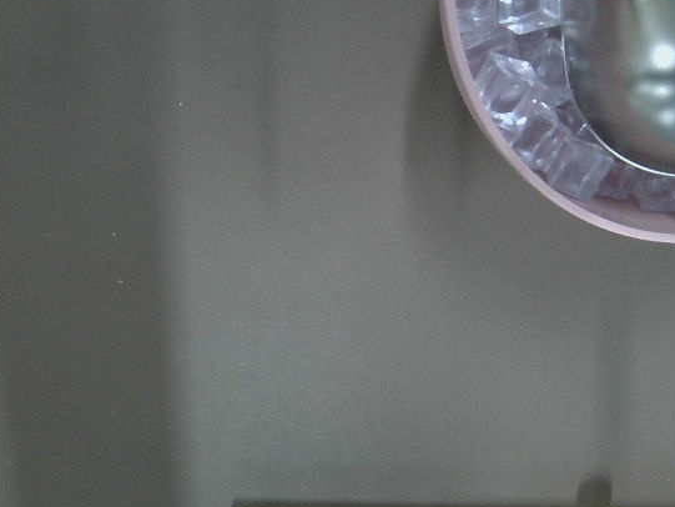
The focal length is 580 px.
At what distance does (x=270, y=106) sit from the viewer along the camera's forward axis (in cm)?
29.3

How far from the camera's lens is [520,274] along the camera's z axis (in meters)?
0.320

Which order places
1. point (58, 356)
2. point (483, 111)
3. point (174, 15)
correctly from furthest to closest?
point (58, 356) → point (174, 15) → point (483, 111)

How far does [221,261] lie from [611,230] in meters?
0.190

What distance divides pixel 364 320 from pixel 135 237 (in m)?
0.130

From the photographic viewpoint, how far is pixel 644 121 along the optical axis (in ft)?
0.717

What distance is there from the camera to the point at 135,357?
31.6 centimetres

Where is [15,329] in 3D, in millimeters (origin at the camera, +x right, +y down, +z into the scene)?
(-170, 40, 308)

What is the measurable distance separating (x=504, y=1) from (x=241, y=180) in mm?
150

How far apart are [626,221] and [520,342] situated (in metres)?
0.118

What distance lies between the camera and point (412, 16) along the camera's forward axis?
11.36 inches

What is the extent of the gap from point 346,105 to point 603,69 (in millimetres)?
123

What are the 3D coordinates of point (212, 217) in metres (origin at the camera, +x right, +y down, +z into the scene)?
(-0.065, -0.019, 0.303)

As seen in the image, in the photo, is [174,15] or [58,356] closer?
[174,15]

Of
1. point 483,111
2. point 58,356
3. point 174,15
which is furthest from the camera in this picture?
point 58,356

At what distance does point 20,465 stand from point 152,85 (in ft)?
0.724

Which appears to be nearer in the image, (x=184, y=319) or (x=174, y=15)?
(x=174, y=15)

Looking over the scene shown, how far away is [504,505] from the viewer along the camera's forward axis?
35.0 centimetres

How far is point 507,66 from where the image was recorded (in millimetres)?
236

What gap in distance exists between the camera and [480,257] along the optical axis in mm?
317

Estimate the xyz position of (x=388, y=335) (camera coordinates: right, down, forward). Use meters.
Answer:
(0.029, 0.046, 0.323)

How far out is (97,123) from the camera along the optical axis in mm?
290

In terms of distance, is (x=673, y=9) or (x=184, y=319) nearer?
(x=673, y=9)
